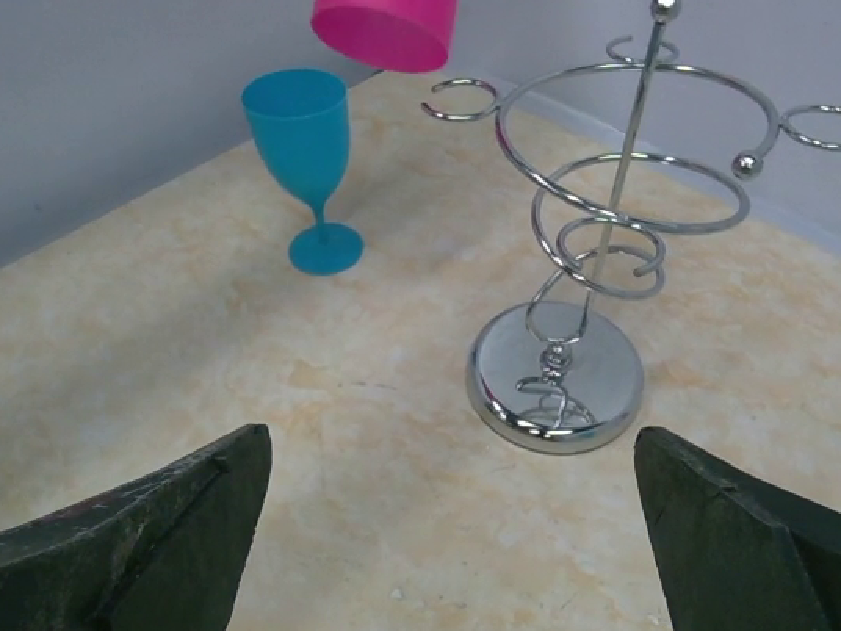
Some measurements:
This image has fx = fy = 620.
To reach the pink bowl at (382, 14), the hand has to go left.
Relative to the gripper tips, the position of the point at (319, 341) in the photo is higher.
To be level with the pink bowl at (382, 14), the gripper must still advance 277 mm.
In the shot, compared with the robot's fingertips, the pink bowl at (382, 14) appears higher.
